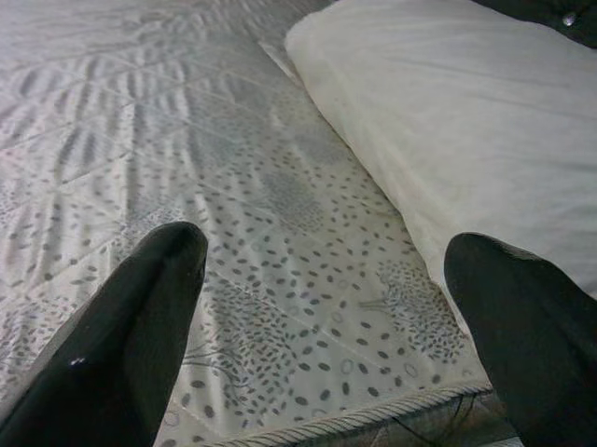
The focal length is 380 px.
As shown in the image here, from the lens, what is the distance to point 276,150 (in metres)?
0.506

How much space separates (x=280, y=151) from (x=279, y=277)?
22.2 centimetres

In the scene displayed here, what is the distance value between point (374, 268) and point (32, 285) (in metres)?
0.293

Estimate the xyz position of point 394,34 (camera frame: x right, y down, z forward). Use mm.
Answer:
(116, -240, 479)

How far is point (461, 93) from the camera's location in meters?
0.362

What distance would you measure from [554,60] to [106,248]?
48.3 centimetres

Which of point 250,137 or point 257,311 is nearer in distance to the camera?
point 257,311

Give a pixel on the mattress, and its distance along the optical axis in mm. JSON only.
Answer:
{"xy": [233, 186], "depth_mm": 430}

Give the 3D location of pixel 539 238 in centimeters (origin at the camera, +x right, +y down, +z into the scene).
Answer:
(18.2, 1.2, 29.0)

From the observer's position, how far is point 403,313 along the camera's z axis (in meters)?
0.332

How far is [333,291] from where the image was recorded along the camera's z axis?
33.7 centimetres

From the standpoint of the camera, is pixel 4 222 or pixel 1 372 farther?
pixel 4 222

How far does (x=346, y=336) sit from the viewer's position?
304 millimetres

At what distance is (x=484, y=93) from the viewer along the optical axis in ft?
1.146

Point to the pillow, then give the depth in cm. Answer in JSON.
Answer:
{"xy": [448, 121], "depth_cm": 35.3}

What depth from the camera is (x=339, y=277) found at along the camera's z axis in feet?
1.152

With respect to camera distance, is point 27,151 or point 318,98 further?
point 318,98

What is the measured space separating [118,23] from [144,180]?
1.887 ft

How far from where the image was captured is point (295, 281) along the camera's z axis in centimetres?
33.7
